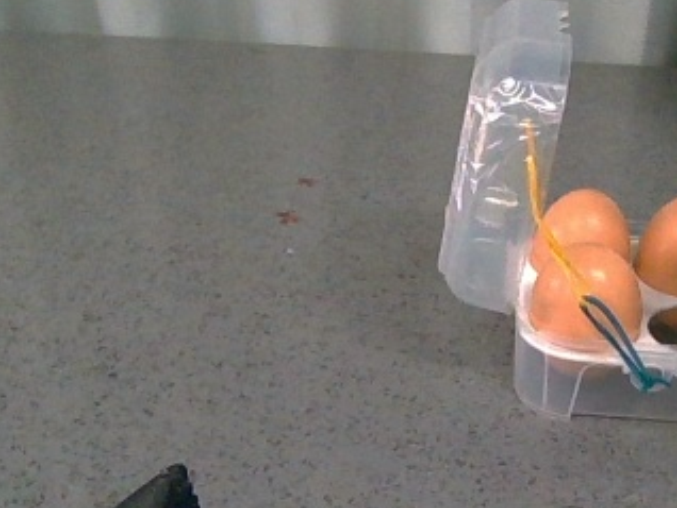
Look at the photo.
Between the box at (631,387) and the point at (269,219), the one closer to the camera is the box at (631,387).
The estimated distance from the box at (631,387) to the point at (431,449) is 8 centimetres.
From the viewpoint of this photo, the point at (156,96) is 67 centimetres away.
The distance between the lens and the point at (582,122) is 62 centimetres.
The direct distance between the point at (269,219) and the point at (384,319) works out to 12 centimetres.
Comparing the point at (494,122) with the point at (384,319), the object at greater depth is the point at (384,319).
